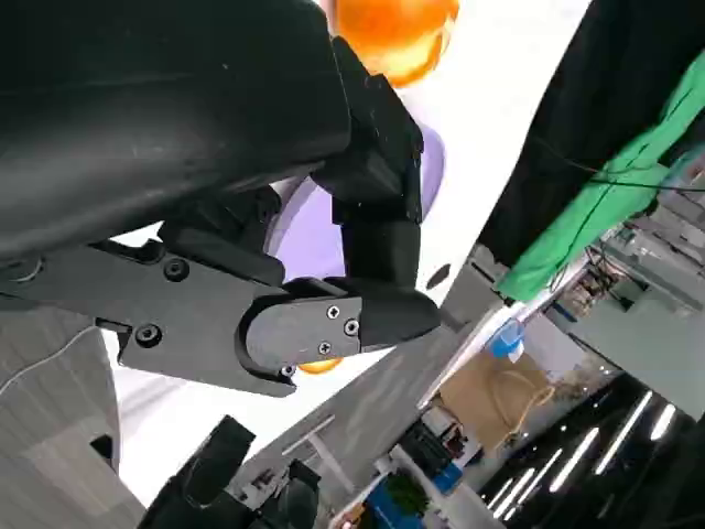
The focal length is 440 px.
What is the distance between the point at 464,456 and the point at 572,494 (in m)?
1.566

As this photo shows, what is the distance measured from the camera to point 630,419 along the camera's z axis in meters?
4.441

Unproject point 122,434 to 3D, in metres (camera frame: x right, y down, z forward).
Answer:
(-0.204, 0.147, 0.372)

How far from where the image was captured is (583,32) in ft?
2.035

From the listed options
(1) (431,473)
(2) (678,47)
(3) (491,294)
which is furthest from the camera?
(1) (431,473)

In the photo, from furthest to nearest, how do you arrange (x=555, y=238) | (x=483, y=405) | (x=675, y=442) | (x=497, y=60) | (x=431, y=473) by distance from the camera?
1. (x=431, y=473)
2. (x=675, y=442)
3. (x=483, y=405)
4. (x=555, y=238)
5. (x=497, y=60)

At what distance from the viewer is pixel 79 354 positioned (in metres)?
1.227

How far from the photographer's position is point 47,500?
160.7 cm

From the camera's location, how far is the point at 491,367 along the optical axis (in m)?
1.356

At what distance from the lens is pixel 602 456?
446.8 centimetres

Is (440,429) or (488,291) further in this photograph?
(440,429)

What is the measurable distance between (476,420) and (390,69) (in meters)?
1.244

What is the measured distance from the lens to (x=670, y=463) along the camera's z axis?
146.36 inches

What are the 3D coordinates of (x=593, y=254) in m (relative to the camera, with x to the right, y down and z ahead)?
(0.754, -0.040, 1.385)

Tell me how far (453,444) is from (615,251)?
520.4 centimetres

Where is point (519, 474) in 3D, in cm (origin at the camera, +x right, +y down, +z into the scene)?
(195.7, 254.1, 523.3)

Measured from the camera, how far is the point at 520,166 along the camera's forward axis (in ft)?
2.642

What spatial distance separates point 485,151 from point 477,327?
2.282 feet

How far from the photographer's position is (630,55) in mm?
601

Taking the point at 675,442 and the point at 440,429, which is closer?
the point at 675,442

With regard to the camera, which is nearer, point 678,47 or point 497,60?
point 497,60

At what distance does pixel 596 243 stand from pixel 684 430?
362.2 centimetres

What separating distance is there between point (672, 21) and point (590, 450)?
5223mm
